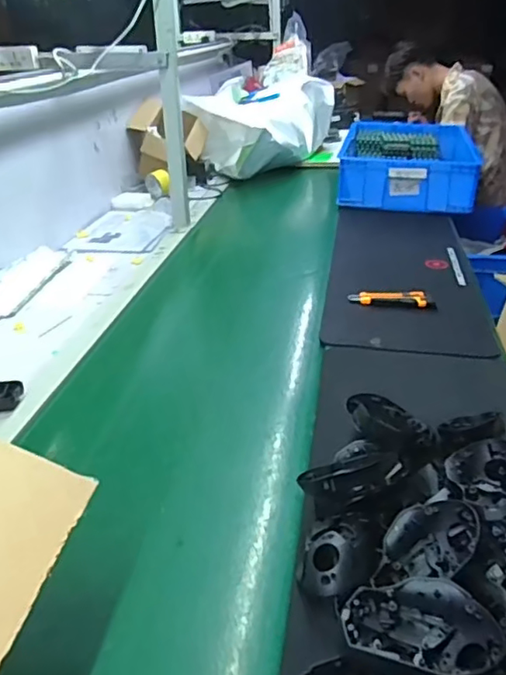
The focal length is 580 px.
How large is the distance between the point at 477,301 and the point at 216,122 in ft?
4.310

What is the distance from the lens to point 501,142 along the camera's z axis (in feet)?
7.285

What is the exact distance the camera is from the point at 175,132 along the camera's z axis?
1464mm

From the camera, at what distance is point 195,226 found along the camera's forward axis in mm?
1591

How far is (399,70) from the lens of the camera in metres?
2.127

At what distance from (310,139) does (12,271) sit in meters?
1.369

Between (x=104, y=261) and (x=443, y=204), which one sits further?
(x=443, y=204)

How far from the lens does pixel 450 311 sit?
105.8 centimetres

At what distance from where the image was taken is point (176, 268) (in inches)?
53.62

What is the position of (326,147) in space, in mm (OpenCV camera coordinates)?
(309, -803, 2424)

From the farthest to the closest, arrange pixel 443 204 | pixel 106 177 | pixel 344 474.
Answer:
pixel 106 177 → pixel 443 204 → pixel 344 474

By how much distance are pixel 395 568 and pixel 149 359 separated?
597 millimetres

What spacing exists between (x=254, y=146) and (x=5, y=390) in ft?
4.209

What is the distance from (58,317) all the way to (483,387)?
77.7cm

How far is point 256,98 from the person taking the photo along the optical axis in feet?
7.464

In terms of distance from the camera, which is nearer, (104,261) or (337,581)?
(337,581)

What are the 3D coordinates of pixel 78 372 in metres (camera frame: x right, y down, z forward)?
(-0.274, 0.054, 0.921)

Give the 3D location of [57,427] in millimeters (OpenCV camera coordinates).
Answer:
(-257, 119, 775)

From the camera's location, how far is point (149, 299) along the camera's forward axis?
1.217 metres

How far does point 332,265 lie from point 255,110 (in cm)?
119.5

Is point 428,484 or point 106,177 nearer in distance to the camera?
point 428,484

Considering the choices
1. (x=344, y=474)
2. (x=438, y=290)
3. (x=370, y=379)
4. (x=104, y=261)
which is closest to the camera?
(x=344, y=474)

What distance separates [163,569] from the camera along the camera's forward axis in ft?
1.958
